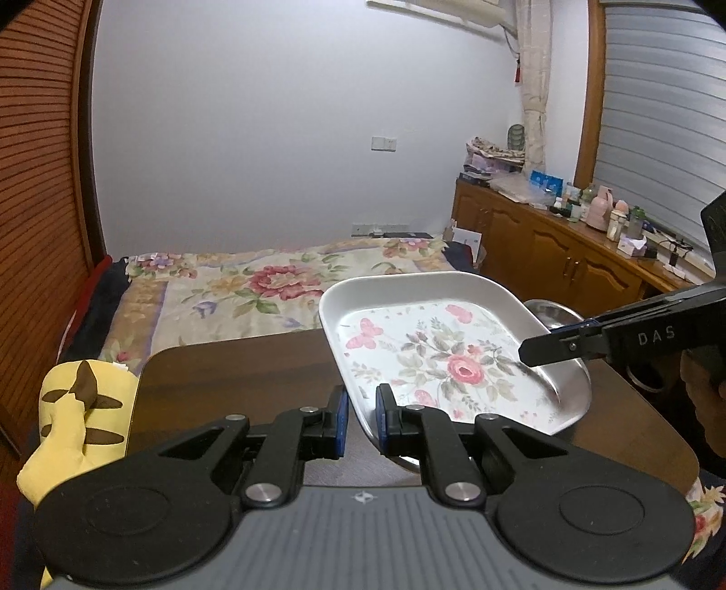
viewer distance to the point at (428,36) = 1.66 meters.
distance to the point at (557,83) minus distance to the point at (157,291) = 0.57 meters.
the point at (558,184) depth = 1.75 meters.
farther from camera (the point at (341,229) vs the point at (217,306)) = The point at (341,229).
